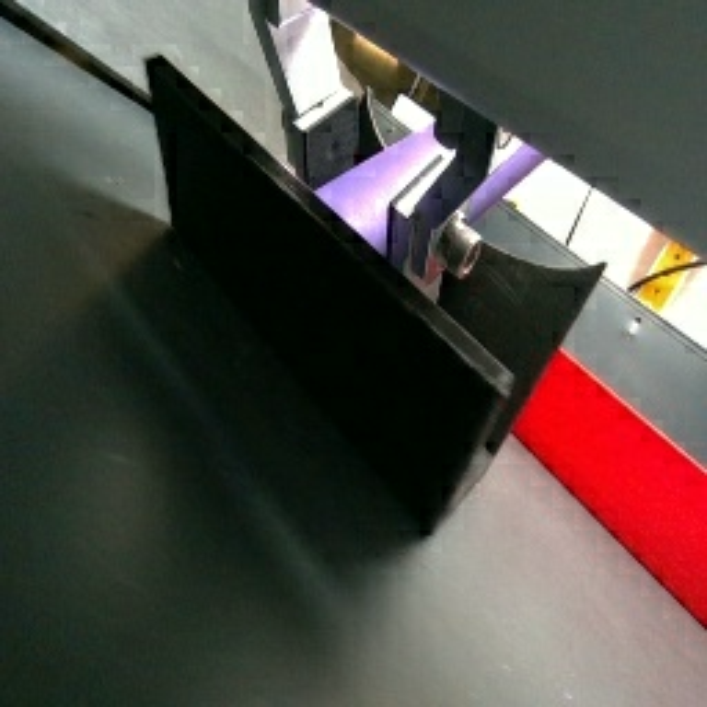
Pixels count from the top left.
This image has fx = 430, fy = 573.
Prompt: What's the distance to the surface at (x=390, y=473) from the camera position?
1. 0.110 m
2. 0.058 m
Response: 1

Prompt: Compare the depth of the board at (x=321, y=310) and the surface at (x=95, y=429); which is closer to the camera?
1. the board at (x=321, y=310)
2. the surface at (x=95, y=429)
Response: 2

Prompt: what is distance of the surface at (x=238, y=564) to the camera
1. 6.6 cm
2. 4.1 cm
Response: 1

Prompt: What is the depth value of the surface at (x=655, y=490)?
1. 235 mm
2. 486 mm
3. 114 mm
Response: 1

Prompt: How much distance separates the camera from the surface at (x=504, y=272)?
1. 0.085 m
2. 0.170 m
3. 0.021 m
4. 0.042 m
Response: 2

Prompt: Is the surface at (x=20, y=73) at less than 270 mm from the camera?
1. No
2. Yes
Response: 2

